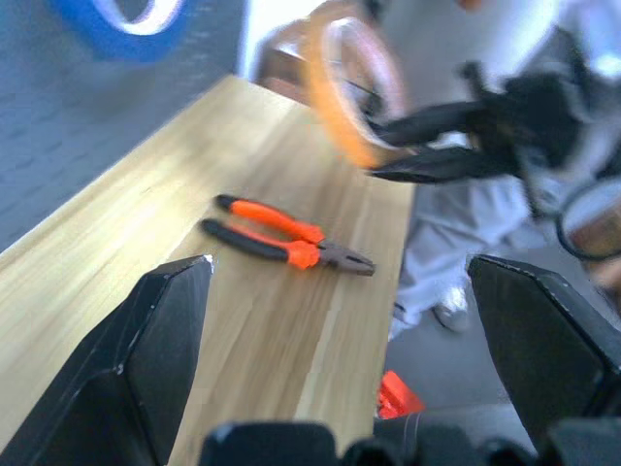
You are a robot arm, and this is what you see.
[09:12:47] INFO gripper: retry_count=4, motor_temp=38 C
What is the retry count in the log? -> The retry count is 4.
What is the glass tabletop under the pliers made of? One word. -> Wood
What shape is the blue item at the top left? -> a round ring
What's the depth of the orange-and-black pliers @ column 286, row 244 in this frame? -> Approximately 327 mm
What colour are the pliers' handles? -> orange and black
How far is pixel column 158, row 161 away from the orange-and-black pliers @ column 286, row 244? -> Approximately 149 mm
